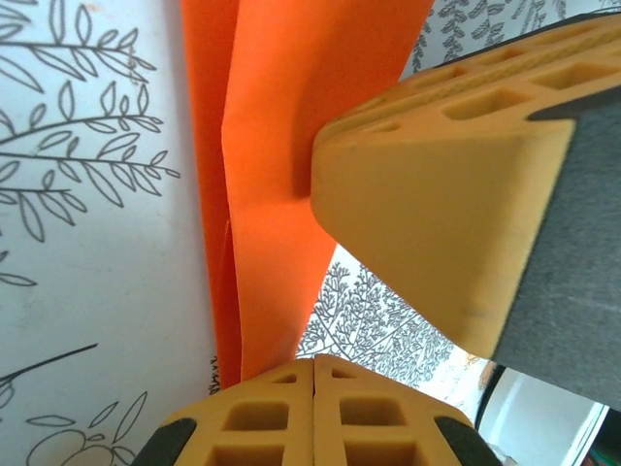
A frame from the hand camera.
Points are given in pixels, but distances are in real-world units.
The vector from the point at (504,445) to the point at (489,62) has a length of 22.2 centimeters.
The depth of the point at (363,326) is 12.0 centimeters.
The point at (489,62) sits 8.1 centimeters from the camera.
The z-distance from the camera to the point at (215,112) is 6.7 centimeters.
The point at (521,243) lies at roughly 4.7 centimeters from the camera.
